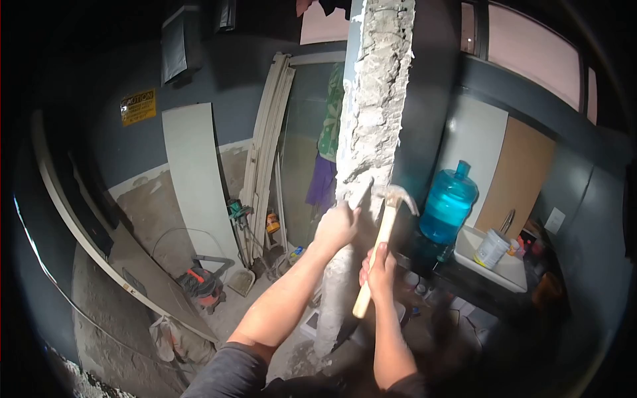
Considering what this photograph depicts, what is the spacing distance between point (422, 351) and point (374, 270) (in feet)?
5.79

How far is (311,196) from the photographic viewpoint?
1.67m

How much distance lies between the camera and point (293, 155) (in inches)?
82.70

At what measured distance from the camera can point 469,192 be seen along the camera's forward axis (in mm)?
903

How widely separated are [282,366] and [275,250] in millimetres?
1394

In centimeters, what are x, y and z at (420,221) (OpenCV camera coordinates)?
(53.2, 5.9, 109.7)

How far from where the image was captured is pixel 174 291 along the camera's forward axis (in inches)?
49.17

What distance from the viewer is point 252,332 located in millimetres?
274

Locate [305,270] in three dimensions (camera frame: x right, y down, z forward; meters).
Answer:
(-0.043, 0.111, 0.368)

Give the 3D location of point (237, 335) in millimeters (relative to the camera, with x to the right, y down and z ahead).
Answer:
(-155, 211, 271)

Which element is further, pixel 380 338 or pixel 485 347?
pixel 485 347

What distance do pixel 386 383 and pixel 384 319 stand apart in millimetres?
166

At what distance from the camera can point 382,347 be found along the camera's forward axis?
0.36 meters

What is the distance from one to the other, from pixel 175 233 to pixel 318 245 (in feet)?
5.60

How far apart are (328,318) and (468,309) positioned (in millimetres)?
1317

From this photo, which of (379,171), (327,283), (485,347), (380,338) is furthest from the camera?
(485,347)

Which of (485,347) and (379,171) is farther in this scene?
(485,347)

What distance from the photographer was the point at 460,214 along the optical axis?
95.6 cm

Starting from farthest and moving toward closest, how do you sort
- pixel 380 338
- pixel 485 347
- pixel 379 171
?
pixel 485 347 → pixel 379 171 → pixel 380 338

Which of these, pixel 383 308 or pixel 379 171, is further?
pixel 379 171

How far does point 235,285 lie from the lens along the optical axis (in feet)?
5.71

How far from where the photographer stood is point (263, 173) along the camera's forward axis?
184.6cm

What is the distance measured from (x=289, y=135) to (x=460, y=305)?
235.1 cm
